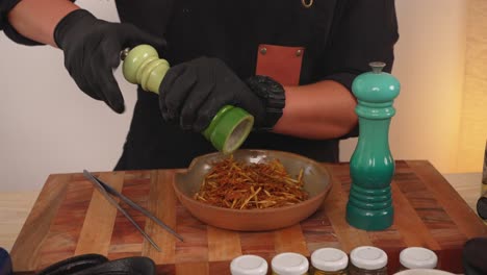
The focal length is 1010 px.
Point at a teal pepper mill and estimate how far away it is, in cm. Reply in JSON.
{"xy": [372, 150], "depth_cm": 124.8}
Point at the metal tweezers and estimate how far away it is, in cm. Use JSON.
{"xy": [131, 203], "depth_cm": 131.6}
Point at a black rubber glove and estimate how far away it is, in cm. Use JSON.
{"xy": [208, 95], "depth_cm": 123.6}
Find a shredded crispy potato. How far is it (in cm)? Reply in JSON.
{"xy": [251, 185], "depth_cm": 127.9}
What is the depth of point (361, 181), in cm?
125.8
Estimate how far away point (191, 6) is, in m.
1.49
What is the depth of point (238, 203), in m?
1.25
